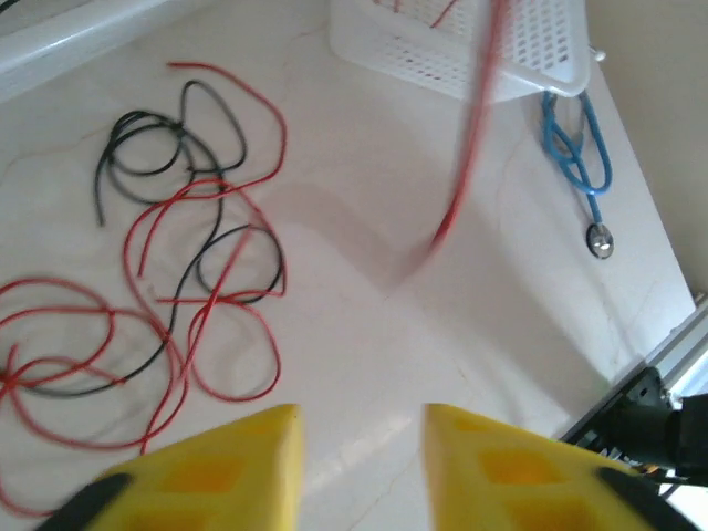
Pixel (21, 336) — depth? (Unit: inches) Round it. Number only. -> 11
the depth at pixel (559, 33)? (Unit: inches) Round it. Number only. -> 17
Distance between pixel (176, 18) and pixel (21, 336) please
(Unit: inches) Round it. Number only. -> 10
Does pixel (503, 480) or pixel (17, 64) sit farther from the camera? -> pixel (17, 64)
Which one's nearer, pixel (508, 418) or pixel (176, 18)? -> pixel (176, 18)
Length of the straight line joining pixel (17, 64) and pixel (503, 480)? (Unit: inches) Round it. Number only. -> 10
